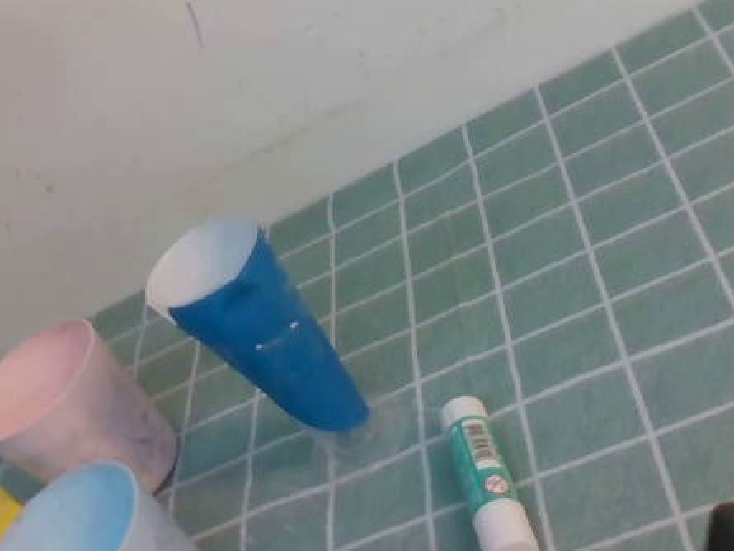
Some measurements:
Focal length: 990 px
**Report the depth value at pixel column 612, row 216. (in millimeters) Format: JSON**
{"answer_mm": 431}

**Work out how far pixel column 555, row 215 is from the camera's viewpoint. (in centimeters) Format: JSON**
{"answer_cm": 45.0}

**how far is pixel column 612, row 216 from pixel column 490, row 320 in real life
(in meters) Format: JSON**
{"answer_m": 0.070}

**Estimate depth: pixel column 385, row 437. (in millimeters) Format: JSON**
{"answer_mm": 408}

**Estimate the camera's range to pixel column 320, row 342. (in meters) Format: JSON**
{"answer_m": 0.383}

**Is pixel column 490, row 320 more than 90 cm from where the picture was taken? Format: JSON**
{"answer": false}

